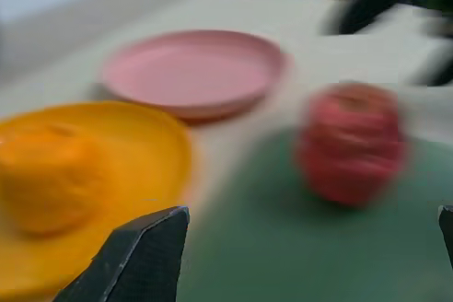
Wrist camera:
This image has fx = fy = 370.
### Tell me if the apple would slide into a 0.04 m opening without touching the sides. True or false?
False.

### distance from camera to the apple? In m, please.
Approx. 0.205 m.

